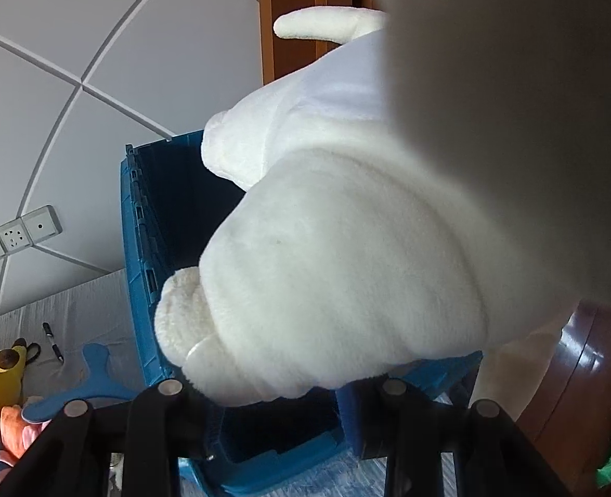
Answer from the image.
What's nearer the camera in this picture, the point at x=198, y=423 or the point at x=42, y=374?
The point at x=198, y=423.

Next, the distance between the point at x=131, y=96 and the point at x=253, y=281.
Approx. 0.741 meters.

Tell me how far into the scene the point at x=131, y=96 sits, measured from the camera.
Approx. 0.595 meters.

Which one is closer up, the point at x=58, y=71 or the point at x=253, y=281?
The point at x=253, y=281.

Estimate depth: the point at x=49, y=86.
Approx. 0.462 meters.

